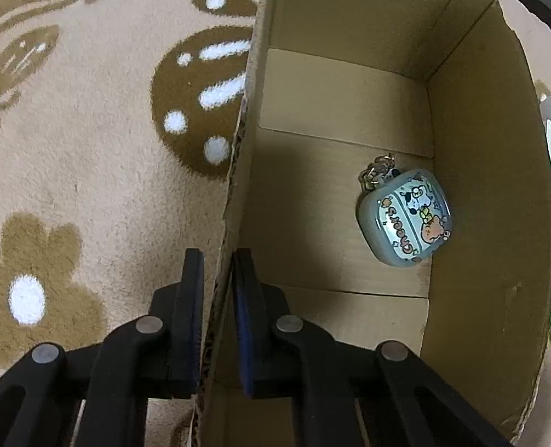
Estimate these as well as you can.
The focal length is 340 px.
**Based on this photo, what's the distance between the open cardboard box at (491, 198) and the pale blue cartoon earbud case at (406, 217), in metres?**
Straight line: 0.054 m.

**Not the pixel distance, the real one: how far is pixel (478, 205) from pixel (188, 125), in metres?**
The distance is about 0.192 m.

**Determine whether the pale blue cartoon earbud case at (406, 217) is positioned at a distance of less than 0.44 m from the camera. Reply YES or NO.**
YES

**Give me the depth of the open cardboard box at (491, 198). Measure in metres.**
Looks like 0.164 m.

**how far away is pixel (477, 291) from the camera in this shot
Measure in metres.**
That's 0.165 m.

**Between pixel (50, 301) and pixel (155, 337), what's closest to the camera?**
Pixel (155, 337) sits closer.

